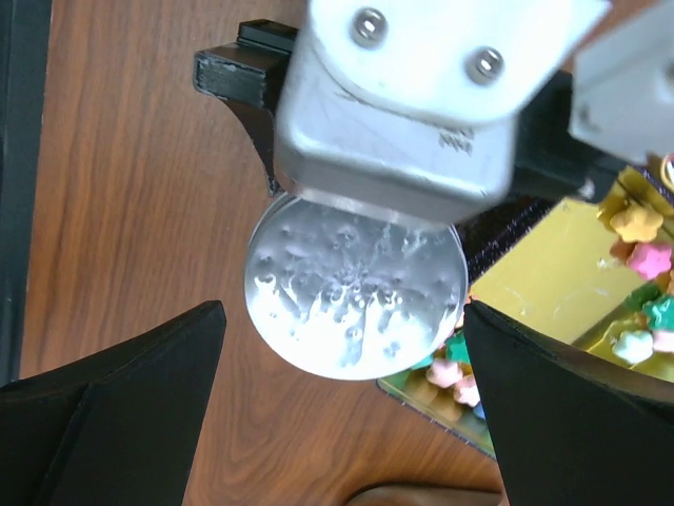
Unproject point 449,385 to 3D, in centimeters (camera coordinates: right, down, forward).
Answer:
(7.1, 8.6, 28.4)

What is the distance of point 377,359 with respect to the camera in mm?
168

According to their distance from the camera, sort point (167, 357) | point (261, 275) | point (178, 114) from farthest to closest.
point (178, 114)
point (261, 275)
point (167, 357)

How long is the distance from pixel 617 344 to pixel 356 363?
21.1 cm

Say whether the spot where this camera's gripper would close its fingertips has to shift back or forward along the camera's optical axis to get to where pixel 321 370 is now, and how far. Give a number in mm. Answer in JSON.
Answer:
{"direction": "forward", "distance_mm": 20}

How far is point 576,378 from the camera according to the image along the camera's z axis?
0.258 ft

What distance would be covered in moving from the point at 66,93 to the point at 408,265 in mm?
207

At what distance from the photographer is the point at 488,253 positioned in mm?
206

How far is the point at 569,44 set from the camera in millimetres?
70

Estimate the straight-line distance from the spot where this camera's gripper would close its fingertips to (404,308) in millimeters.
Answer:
26

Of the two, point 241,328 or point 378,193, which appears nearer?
point 378,193

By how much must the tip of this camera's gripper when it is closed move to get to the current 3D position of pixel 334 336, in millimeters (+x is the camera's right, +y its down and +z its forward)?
(-3, 12, 14)

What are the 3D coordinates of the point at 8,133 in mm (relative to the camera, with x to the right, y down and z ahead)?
(-194, -73, 236)

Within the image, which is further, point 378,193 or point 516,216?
point 516,216

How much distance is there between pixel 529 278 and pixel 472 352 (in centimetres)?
14.2

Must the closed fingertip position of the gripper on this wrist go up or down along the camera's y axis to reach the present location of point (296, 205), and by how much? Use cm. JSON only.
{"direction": "up", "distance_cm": 3.7}

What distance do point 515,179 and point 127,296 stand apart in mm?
267

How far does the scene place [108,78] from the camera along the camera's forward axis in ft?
0.71

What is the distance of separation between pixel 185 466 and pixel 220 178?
0.17 meters

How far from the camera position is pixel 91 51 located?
211mm

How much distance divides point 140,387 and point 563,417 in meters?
0.09

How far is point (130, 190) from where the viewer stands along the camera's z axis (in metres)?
0.24

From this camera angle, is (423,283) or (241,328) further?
(241,328)

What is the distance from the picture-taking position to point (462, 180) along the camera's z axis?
0.225 feet

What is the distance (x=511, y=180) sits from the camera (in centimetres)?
7.9

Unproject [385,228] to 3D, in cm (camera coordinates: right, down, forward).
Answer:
(1.4, -1.1, 14.6)

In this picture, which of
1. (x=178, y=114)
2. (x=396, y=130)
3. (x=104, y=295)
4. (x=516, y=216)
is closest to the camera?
(x=396, y=130)
